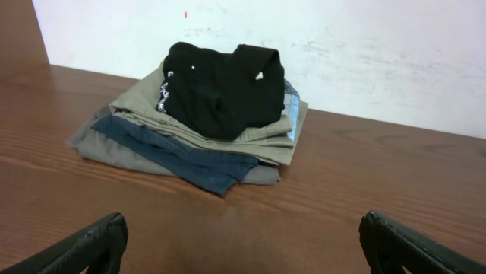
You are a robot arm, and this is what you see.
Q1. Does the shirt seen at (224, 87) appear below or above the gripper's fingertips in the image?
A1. above

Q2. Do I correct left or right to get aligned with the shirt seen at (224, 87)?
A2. left

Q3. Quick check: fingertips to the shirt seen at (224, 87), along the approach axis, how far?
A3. around 30.5cm

